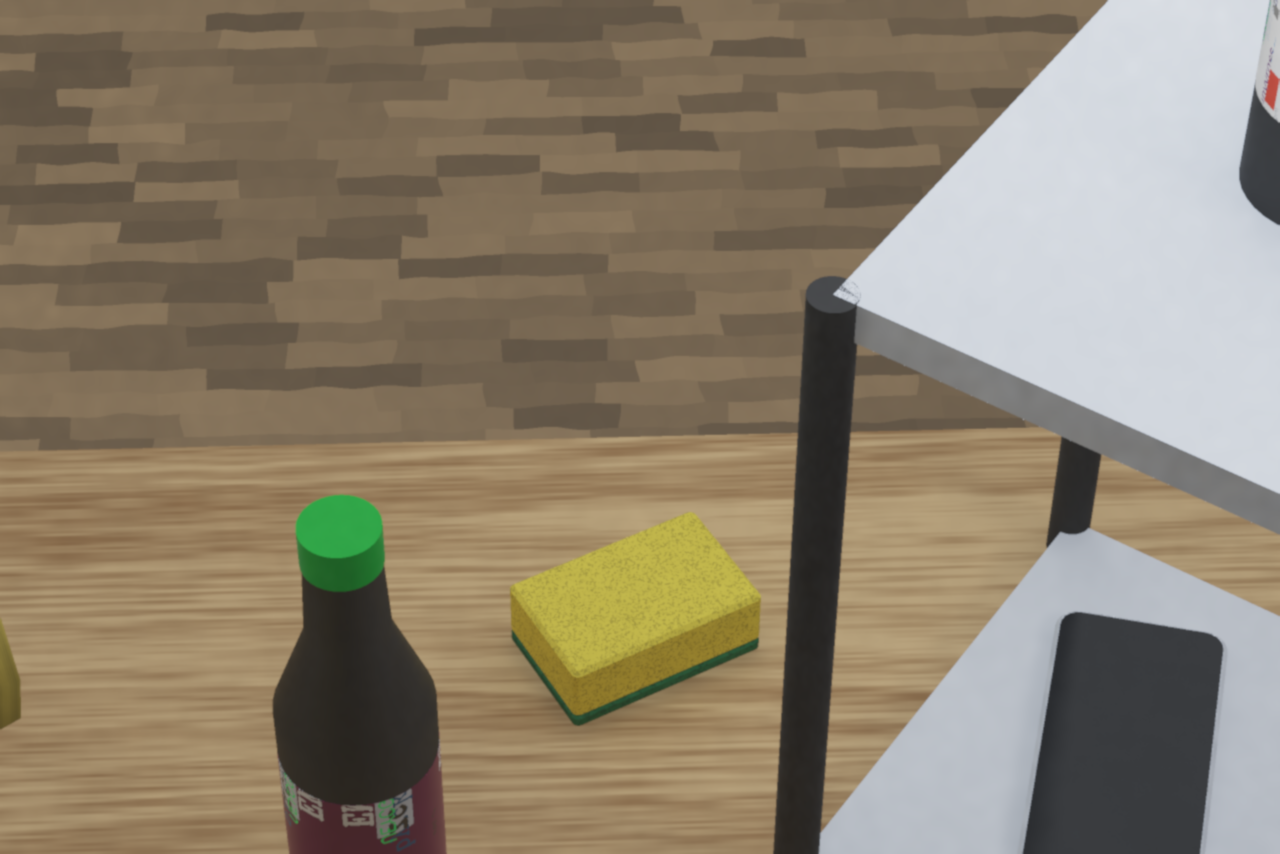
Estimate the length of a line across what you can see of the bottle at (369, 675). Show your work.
True size: about 5.3 cm
Opposite edges: (279, 681), (428, 672)
Apparent size = sqrt((428 - 279)^2 + (681 - 672)^2) = 149 px
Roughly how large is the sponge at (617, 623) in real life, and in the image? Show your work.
True size: about 9.7 cm
Opposite edges: (529, 662), (740, 571)
Apparent size = sqrt((740 - 529)^2 + (662 - 571)^2) = 230 px
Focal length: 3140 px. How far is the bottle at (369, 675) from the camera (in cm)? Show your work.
Depth = focal length * true size / apparent size = 3140 * 5.3 / 149 = 111.7 cm
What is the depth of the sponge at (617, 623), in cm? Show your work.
Depth = focal length * true size / apparent size = 3140 * 9.7 / 230 = 132.4 cm
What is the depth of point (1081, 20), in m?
3.172
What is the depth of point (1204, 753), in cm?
127.3
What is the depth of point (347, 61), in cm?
311.8
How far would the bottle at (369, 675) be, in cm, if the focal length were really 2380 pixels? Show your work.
Depth = focal length * true size / apparent size = 2380 * 5.3 / 149 = 84.7 cm
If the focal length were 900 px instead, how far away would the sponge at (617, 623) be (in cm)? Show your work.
Depth = focal length * true size / apparent size = 900 * 9.7 / 230 = 38.0 cm
